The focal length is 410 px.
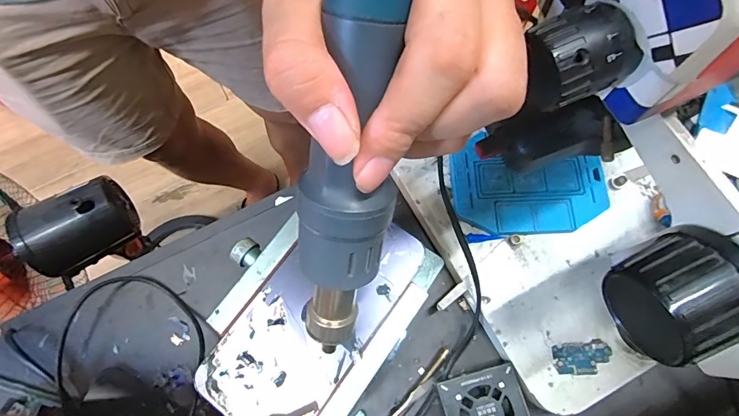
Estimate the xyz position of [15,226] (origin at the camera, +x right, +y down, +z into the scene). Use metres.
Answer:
(-0.505, 0.027, 0.590)

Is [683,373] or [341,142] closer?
[341,142]

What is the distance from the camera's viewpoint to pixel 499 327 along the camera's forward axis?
304 millimetres

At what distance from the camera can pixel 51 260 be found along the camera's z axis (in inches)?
24.07

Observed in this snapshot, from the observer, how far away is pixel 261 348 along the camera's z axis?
26.1cm

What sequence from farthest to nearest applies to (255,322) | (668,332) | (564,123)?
1. (255,322)
2. (564,123)
3. (668,332)

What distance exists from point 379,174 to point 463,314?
0.723 ft

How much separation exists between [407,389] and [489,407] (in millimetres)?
62

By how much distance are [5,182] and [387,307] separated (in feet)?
2.46

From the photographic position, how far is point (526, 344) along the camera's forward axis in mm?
300

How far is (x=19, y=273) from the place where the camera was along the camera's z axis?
0.63m

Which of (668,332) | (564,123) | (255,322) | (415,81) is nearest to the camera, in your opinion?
(415,81)

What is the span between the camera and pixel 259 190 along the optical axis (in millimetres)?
1071

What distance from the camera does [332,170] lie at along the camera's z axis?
15.9 cm

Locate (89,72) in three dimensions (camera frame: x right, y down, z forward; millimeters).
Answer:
(-342, -165, 504)

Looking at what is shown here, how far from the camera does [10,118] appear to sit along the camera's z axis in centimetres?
133.2

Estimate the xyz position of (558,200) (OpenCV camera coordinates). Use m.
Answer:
(0.148, -0.006, 0.323)

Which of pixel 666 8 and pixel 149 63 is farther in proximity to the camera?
pixel 149 63

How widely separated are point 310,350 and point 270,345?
0.03m

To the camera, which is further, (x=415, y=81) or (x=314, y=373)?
(x=314, y=373)

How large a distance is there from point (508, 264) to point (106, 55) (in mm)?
523

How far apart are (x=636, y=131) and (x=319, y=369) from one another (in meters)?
0.22

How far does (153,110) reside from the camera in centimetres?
61.0
